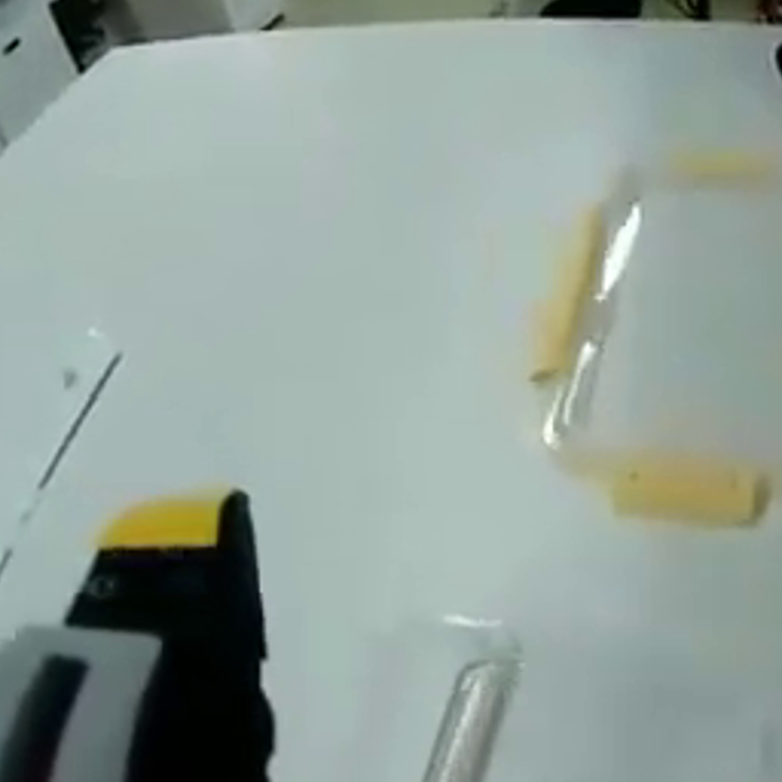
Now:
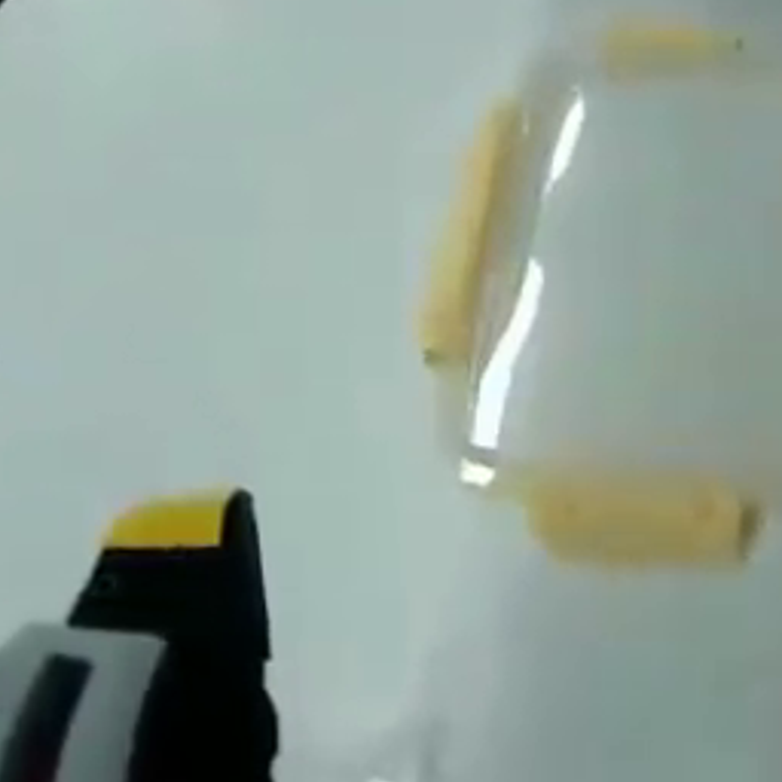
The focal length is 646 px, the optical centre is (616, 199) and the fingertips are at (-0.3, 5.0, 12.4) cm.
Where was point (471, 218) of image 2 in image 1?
[572, 286]
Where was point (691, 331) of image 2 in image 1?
[725, 368]
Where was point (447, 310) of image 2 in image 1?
[556, 346]
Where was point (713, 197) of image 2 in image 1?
[746, 279]
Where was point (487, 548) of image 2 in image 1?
[564, 510]
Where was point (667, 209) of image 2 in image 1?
[711, 286]
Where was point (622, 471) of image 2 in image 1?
[670, 457]
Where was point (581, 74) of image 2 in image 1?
[649, 185]
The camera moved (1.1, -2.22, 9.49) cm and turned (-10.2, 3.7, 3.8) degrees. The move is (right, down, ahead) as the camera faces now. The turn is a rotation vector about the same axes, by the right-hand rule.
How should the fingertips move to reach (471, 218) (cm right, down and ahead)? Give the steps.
In image 1: (572, 286)
Lens distortion: small
With the camera's turn undone = (572, 286) rotated by (10.2, -3.7, -3.8) degrees = (532, 175)
Parallax in x = 532 − 471 = 61 px
Pixels from centre = 532 − 616 = -84 px
Depth = (focal length × move right − pixels from centre × move ahead) / parallax = (646 × 1.1 − (-84) × 9.49) / 61 = (710.6 − (-797.16)) / 61 = 1507.76 / 61 = 24.7 cm
Right of the camera = (x − centre x) × depth / focal length = (471 − 616) × 24.7 / 646 = -5.5 cm
Down from the camera = (y − centre y) × depth / focal length = (218 − 199) × 24.7 / 646 = 0.7 cm
Offset = (right, down, depth) − fingertips = (-5.5, 0.7, 24.7) − (-0.3, 5.0, 12.4) = (-5.2, -4.3, 12.3) cm
Between the fingers? no
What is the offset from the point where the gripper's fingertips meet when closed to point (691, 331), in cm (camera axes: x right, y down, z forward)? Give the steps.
In image 1: (725, 368)
Lens distortion: small
With the camera's turn undone = (725, 368) rotated by (10.2, -3.7, -3.8) degrees = (687, 243)
Parallax in y = 243 − 331 = -88 px
Pixels from centre = 243 − 199 = 44 px
Depth = (focal length × move down − pixels from centre × move ahead) / parallax = (646 × (-2.22) − 44 × 9.49) / (-88) = (-1434.12 − 417.56) / (-88) = -1851.68 / (-88) = 21.0 cm
Right of the camera = (x − centre x) × depth / focal length = (691 − 616) × 21.0 / 646 = 2.4 cm
Down from the camera = (y − centre y) × depth / focal length = (331 − 199) × 21.0 / 646 = 4.3 cm
Offset = (right, down, depth) − fingertips = (2.4, 4.3, 21.0) − (-0.3, 5.0, 12.4) = (2.7, -0.7, 8.6) cm
Between the fingers? no
